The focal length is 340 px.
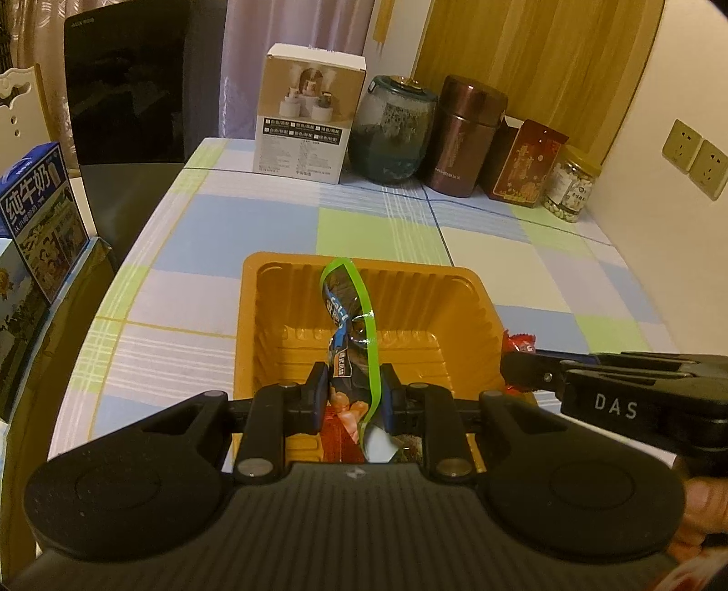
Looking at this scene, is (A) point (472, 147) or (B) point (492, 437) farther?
(A) point (472, 147)

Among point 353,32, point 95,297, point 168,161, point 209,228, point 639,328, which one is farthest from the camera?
point 353,32

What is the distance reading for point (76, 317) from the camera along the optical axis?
0.598 metres

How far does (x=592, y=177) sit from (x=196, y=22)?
2.732 ft

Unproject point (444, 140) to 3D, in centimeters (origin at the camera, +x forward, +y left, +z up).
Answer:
(49.3, -14.5, 23.6)

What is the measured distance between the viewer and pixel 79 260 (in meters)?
0.615

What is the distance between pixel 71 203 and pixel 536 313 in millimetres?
908

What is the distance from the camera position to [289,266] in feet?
0.869

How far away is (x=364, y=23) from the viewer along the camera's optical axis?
3.247 feet

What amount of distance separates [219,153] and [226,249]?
9.50 inches

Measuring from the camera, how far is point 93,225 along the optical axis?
67.9 cm

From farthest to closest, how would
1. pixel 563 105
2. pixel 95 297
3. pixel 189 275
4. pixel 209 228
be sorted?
pixel 95 297, pixel 563 105, pixel 209 228, pixel 189 275

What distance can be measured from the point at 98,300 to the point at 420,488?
37.12 inches

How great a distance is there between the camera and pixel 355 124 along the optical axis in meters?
0.476

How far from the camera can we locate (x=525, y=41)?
42.4 centimetres

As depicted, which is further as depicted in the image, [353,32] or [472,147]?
[353,32]

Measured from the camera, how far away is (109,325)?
25.4 centimetres

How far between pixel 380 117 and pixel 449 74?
0.172 meters

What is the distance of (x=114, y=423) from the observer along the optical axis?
0.652 feet

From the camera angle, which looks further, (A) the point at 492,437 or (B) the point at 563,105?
(B) the point at 563,105

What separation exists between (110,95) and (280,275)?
62.3cm

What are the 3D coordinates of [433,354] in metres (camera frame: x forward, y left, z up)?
(0.316, -0.076, -0.063)

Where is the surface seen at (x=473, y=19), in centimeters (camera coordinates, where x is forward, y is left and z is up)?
(40.5, -19.7, 44.5)
